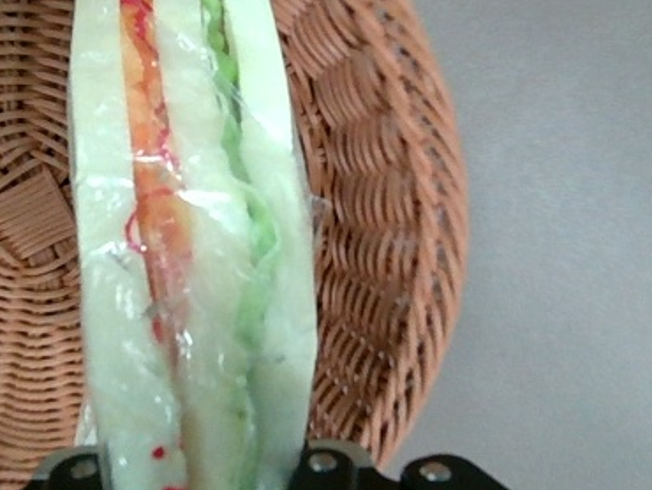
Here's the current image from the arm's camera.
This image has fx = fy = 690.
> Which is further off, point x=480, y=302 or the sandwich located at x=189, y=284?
point x=480, y=302
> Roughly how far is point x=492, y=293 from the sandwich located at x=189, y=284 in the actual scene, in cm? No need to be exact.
approx. 19 centimetres
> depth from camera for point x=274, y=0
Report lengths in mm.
approx. 214 millimetres
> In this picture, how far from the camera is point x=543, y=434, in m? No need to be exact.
approx. 0.31 metres
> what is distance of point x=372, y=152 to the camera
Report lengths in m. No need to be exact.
approx. 0.22 metres
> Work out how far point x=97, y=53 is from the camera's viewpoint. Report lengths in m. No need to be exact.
approx. 0.12 metres
